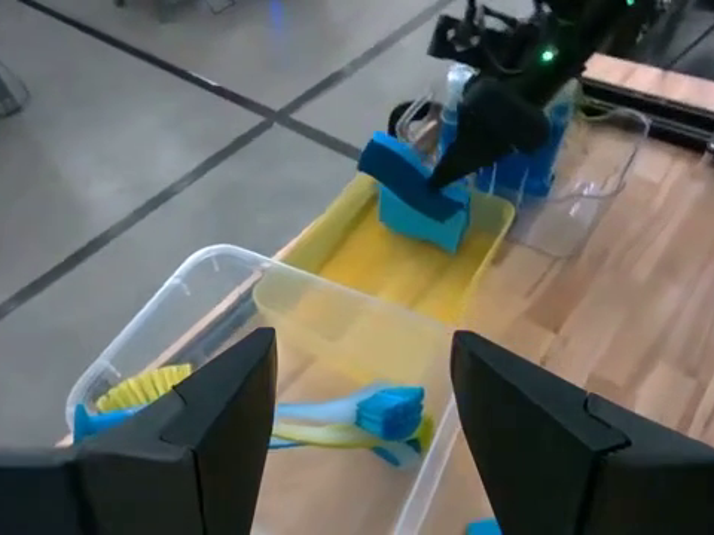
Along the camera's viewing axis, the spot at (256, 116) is 2.321 m out.
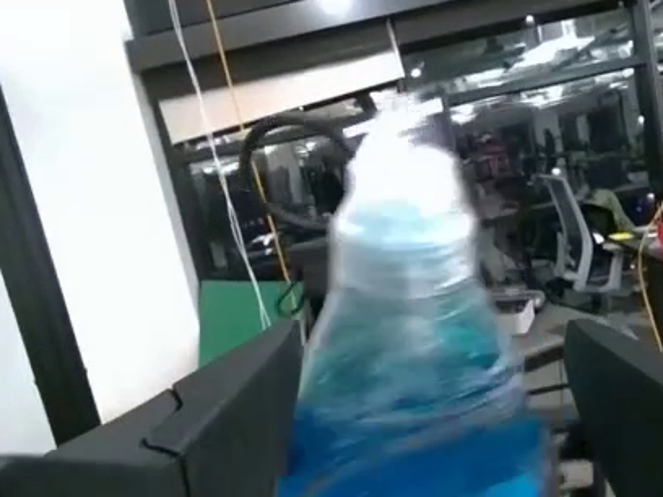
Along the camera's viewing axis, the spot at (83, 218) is 3.241 m out.
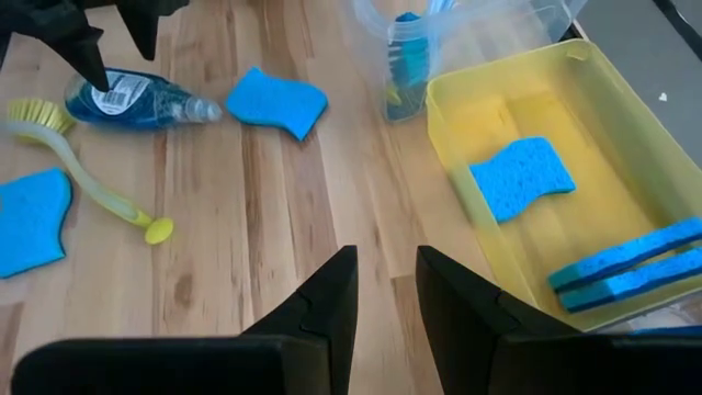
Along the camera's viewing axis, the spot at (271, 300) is 0.334 m out.
